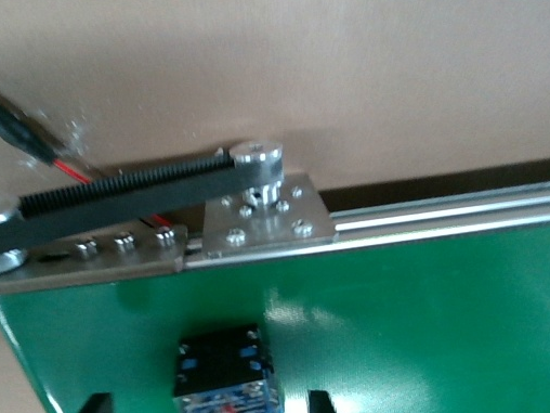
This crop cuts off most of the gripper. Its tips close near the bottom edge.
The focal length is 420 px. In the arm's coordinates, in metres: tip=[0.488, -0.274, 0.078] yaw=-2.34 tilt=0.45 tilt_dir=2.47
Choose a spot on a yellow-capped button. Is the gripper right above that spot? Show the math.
Yellow-capped button: at (227, 401)
Where the gripper would land: (212, 408)
Error right in the image ≈ 0.006 m
Error up in the image ≈ 0.020 m
Image right, in the arm's axes = (cos(yaw), sin(yaw)) = (cos(-2.34), sin(-2.34)) = (-0.696, -0.718)
Image up, in the arm's axes = (-sin(yaw), cos(yaw)) = (0.718, -0.696)
Move = error right × image right + error up × image up = 0.006 × (-0.696, -0.718) + 0.020 × (0.718, -0.696) = (0.010, -0.018) m
New position = tip + move = (0.488, -0.274) + (0.010, -0.018) = (0.498, -0.292) m
Length of the move = √(0.010² + (-0.018)²) = 0.021 m
Lined up (within 0.02 m)? 0.021 ≥ 0.02, so no
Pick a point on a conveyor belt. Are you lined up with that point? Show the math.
Conveyor belt: at (408, 310)
Where the gripper would land: (212, 408)
Error right in the image ≈ 0.078 m
Error up in the image ≈ 0.032 m
Image right, in the arm's axes = (cos(yaw), sin(yaw)) = (cos(-2.34), sin(-2.34)) = (-0.696, -0.718)
Image up, in the arm's axes = (-sin(yaw), cos(yaw)) = (0.718, -0.696)
Move = error right × image right + error up × image up = 0.078 × (-0.696, -0.718) + 0.032 × (0.718, -0.696) = (-0.031, -0.078) m
New position = tip + move = (0.488, -0.274) + (-0.031, -0.078) = (0.457, -0.352) m
Length of the move = √((-0.031)² + (-0.078)²) = 0.084 m
Lined up (within 0.02 m)? 0.084 ≥ 0.02, so no
